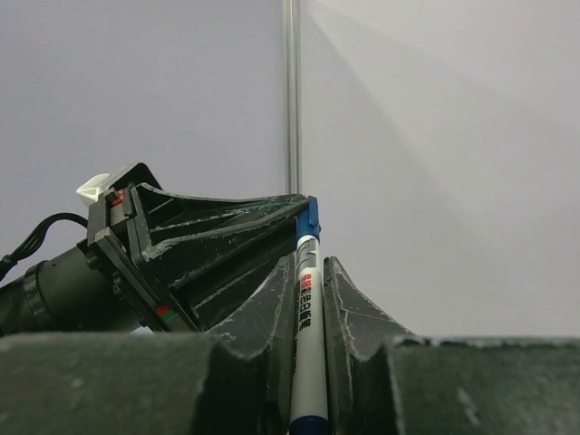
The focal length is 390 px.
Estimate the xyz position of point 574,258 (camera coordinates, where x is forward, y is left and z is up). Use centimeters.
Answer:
(61.6, -47.2, -6.9)

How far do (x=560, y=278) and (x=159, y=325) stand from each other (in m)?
0.683

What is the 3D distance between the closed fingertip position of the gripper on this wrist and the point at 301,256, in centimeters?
0.5

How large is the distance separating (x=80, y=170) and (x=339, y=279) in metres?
0.576

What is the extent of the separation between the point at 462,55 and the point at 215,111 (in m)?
0.476

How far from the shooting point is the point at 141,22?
659 millimetres

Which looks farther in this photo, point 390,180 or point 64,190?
point 390,180

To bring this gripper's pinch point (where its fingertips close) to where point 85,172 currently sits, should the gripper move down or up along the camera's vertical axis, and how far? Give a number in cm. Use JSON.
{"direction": "up", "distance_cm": 8.3}

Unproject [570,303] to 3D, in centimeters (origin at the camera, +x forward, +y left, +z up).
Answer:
(62.5, -47.3, -14.5)

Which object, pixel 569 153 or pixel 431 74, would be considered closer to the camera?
pixel 569 153

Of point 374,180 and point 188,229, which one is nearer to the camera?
point 188,229

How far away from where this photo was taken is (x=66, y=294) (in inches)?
7.77

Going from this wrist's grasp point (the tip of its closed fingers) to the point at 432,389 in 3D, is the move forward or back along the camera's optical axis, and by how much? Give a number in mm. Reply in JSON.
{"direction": "back", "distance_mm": 119}

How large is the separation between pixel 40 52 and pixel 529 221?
2.610 ft

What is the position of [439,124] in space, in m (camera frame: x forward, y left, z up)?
(0.733, -0.288, 0.178)

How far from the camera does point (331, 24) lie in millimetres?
861

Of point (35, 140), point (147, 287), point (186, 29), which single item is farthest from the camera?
point (186, 29)

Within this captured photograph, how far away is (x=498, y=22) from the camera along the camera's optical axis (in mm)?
651

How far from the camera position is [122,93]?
636 millimetres

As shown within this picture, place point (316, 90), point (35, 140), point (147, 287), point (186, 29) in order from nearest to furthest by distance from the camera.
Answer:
1. point (147, 287)
2. point (35, 140)
3. point (186, 29)
4. point (316, 90)

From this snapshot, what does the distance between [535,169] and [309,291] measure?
0.670 meters

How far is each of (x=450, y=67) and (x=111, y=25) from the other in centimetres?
58.4

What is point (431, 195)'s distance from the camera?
0.757 metres

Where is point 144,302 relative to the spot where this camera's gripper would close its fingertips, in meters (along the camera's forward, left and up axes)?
(0.041, 0.077, -0.023)

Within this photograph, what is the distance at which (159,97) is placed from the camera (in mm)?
682

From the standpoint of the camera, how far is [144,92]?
0.664 m

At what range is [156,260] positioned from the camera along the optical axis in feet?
0.579
